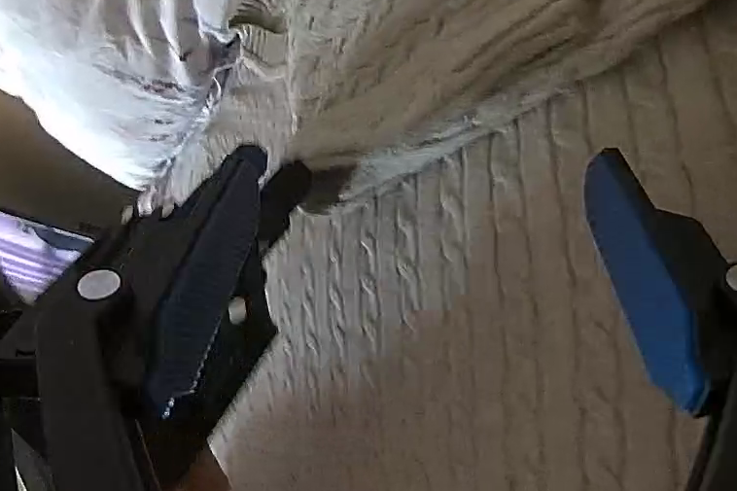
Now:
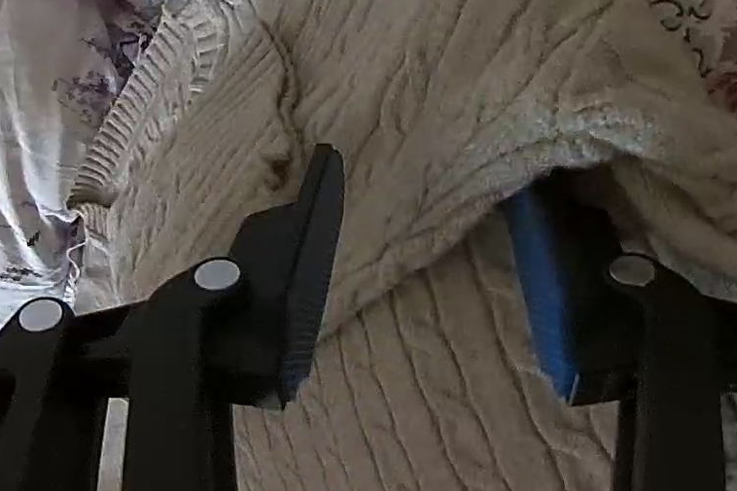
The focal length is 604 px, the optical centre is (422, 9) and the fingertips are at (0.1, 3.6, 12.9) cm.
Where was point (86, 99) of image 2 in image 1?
out of view
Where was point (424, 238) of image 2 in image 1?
[595, 49]
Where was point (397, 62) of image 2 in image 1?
out of view
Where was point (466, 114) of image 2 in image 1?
out of view
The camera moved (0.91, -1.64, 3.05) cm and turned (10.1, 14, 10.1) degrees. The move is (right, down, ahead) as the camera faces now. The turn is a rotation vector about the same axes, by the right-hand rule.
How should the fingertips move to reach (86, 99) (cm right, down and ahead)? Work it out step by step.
Same point in image 1: out of view, so can't triangulate
Estimated depth ≈ 31.0 cm
Right of the camera ≈ -19.6 cm
Down from the camera ≈ 5.2 cm
From the fingertips = (right, down, depth) - fingertips = (-19.6, 5.2, 31.0) - (0.1, 3.6, 12.9) = (-19.7, 1.6, 18.1) cm
If I closed now, would that point be between the fingertips? no
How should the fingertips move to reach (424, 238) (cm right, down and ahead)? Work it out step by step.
Same point in image 1: (595, 49)
Lens distortion: too large to triangulate
Estimated depth ≈ 12.4 cm
Right of the camera ≈ 0.0 cm
Down from the camera ≈ 5.0 cm
From the fingertips = (right, down, depth) - fingertips = (0.0, 5.0, 12.4) - (0.1, 3.6, 12.9) = (-0.1, 1.4, -0.5) cm
If I closed now, would that point be between the fingertips? maybe
